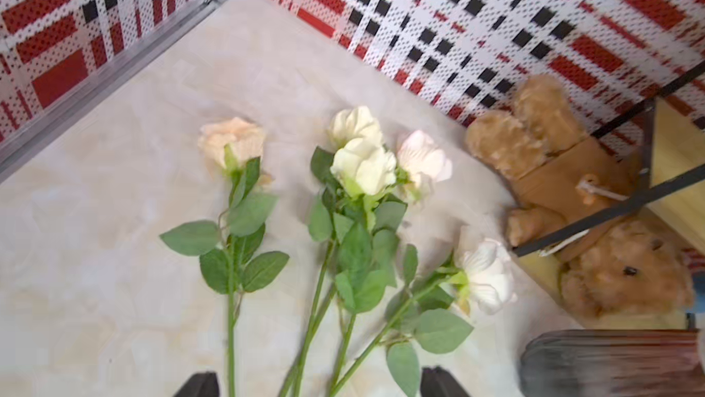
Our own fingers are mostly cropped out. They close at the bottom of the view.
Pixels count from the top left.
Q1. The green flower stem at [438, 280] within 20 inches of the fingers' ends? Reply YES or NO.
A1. YES

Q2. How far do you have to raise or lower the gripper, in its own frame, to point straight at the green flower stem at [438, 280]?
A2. down by 7.0 inches

